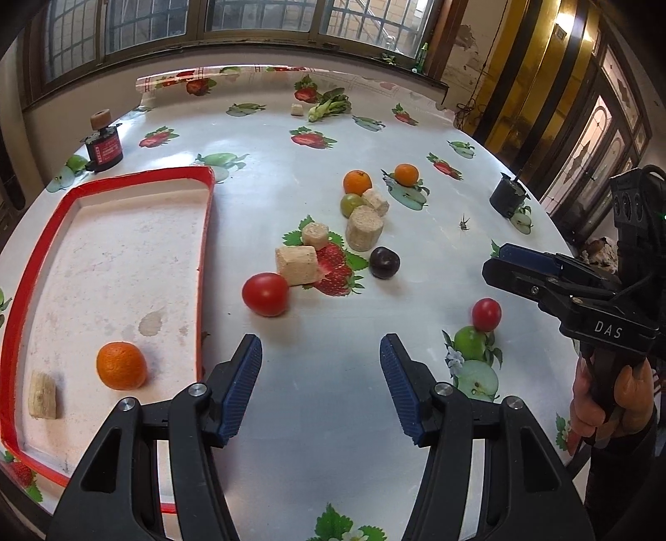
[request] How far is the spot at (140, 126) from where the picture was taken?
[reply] about 36 centimetres
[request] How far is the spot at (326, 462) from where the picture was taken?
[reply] about 13 centimetres
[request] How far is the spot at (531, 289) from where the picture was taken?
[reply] about 11 centimetres
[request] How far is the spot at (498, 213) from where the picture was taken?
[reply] about 38 centimetres
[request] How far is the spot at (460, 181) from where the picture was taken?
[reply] about 41 centimetres
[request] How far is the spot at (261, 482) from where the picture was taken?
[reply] about 12 centimetres
